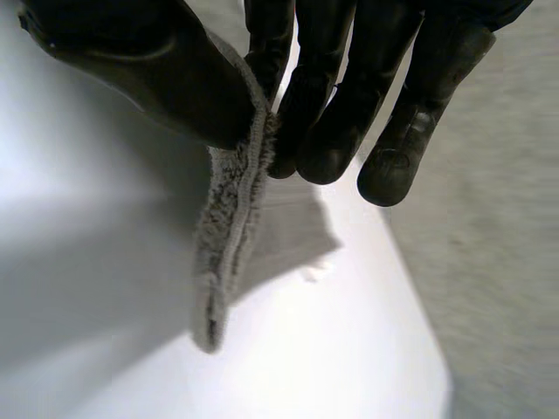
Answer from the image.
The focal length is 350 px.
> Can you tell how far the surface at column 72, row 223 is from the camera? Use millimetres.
Roughly 204 mm.
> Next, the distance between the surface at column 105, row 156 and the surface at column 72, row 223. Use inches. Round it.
Roughly 2 in.
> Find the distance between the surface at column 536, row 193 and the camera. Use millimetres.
Roughly 547 mm.
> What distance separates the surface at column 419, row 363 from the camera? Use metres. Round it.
Roughly 0.55 m.
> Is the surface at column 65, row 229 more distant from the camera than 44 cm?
No.
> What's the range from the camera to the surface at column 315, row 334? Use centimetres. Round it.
Roughly 35 cm.
